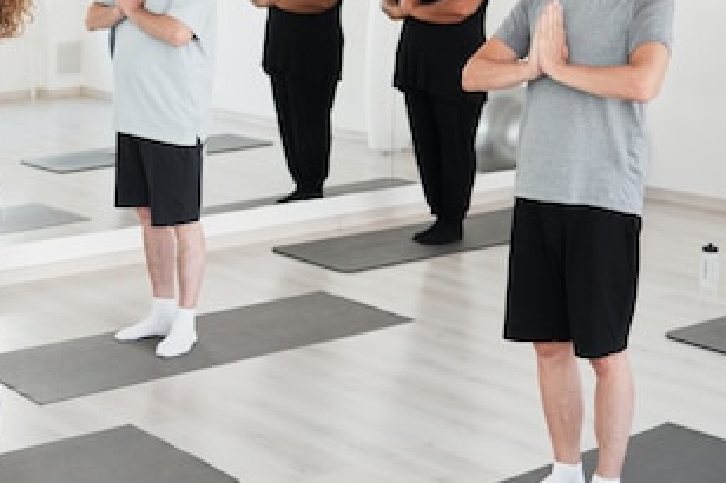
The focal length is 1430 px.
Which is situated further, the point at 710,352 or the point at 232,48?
the point at 232,48

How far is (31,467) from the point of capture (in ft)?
12.0

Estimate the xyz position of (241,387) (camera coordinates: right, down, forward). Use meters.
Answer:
(-0.37, 0.44, 4.36)

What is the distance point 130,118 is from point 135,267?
4.66 feet

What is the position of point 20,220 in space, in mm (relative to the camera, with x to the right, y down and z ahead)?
(-1320, -78, 5415)

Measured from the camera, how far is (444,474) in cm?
375

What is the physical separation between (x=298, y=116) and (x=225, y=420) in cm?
244

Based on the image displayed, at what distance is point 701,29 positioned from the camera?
7220mm

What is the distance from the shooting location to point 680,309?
5431 millimetres

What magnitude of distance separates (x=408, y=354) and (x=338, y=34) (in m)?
2.02

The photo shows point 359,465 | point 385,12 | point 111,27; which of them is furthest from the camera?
point 385,12

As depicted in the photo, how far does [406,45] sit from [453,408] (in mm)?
2372

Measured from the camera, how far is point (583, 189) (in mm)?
3175

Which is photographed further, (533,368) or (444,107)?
(444,107)

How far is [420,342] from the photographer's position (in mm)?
4907

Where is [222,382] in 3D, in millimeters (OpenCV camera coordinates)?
(-430, 433, 4388)

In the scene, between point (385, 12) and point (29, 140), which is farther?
point (385, 12)

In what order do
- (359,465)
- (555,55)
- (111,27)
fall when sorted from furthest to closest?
(111,27) > (359,465) > (555,55)

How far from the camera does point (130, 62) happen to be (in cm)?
435

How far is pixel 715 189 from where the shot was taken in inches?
287

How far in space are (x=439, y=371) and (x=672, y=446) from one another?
85 centimetres

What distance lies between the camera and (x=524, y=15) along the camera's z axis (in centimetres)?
329

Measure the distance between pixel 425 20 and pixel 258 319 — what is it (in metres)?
1.74
